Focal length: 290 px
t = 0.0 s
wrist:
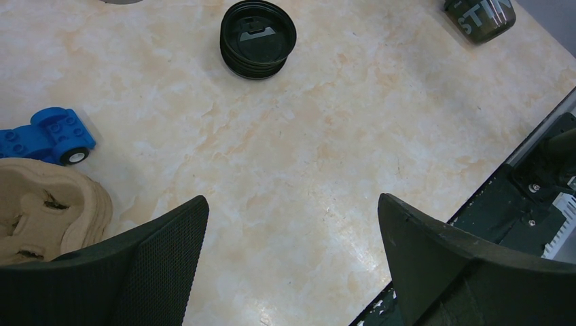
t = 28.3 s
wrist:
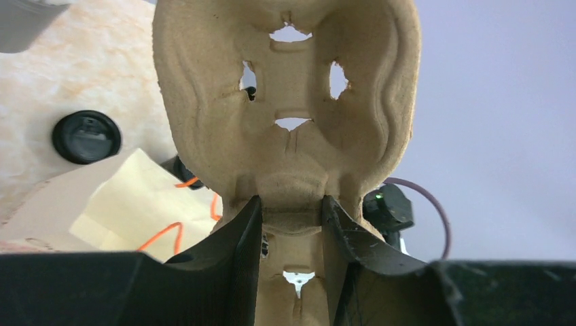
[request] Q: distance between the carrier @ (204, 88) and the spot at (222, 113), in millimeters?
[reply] 19mm.
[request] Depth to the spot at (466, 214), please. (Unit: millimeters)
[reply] 787mm.
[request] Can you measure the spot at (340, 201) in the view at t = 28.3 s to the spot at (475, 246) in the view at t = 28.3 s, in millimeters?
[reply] 824mm.
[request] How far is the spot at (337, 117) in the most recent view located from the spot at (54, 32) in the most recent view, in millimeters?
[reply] 637mm.
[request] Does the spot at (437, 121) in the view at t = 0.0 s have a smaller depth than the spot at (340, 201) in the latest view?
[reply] No.
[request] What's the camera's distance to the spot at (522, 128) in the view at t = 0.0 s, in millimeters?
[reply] 479mm.
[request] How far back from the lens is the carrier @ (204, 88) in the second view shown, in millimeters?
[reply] 131mm.
